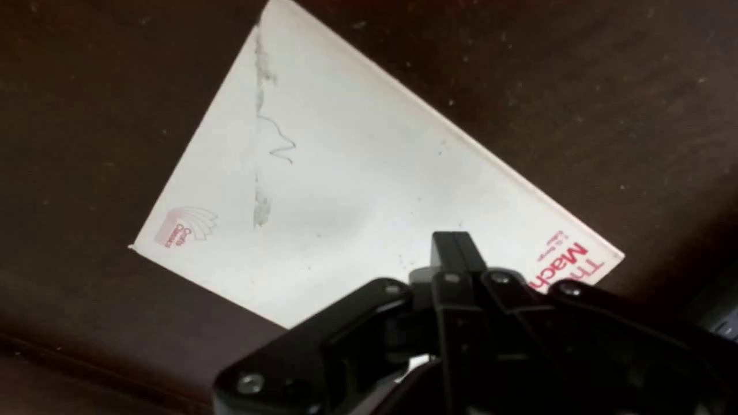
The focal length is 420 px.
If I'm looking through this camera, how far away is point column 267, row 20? From the viewpoint of this photo, point column 267, row 20 is 14.9 cm away.
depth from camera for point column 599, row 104 In camera coordinates, point column 599, row 104 has a depth of 16.8 cm.
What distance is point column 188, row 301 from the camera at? The camera is separated from point column 188, row 301 by 21.1 cm.
